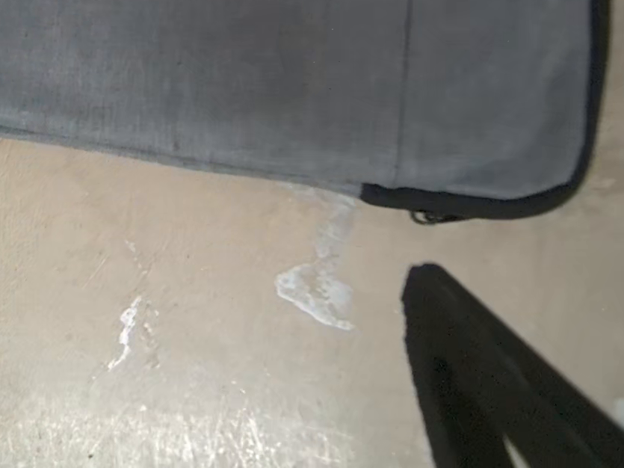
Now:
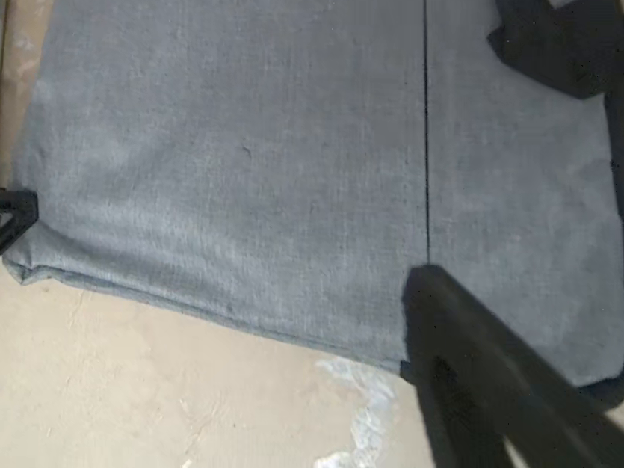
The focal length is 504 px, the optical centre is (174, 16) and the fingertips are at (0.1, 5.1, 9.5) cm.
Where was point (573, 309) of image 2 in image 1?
[538, 124]
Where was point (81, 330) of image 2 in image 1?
[0, 184]
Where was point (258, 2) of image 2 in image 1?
out of view
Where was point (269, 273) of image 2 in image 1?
[227, 104]
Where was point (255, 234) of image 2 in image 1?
[213, 63]
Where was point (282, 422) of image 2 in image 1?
[240, 246]
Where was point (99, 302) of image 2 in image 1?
[20, 151]
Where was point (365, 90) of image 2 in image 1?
out of view
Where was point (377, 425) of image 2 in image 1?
[338, 234]
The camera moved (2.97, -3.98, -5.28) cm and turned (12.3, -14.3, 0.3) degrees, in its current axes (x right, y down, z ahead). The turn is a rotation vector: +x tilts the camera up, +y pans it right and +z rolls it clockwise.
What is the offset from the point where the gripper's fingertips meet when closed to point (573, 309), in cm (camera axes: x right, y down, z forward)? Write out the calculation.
Same point in image 1: (538, 124)
Lens distortion: small
Without the rotation = (538, 124) rotated by (-12.3, 14.3, -0.3) degrees = (829, 292)
Shift in x = 829 - 573 = 256 px
Pixels from centre = 829 - 174 = 655 px
Depth = (focal length * move right - pixels from centre * move ahead) / shift = (504 * 2.97 - 655 * (-5.28)) / 256 = (1496.88 - (-3458.4)) / 256 = 4955.28 / 256 = 19.4 cm
Right of the camera: about 15.4 cm
Down from the camera: about 10.5 cm
Offset = (right, down, depth) - fingertips = (15.4, 10.5, 19.4) - (0.1, 5.1, 9.5) = (15.3, 5.4, 9.9) cm
Between the fingers? no
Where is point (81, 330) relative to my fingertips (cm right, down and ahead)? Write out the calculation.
Same point in image 1: (0, 184)
Lens distortion: small
Without the rotation = (0, 184) rotated by (-12.3, 14.3, -0.3) degrees = (124, 303)
Shift in x = 124 - 81 = 43 px
Pixels from centre = 124 - 174 = -50 px
Depth = (focal length * move right - pixels from centre * move ahead) / shift = (504 * 2.97 - (-50) * (-5.28)) / 43 = (1496.88 - 264) / 43 = 1232.88 / 43 = 28.7 cm
Right of the camera: about -5.3 cm
Down from the camera: about 16.7 cm
Offset = (right, down, depth) - fingertips = (-5.3, 16.7, 28.7) - (0.1, 5.1, 9.5) = (-5.4, 11.6, 19.2) cm
Between the fingers? no
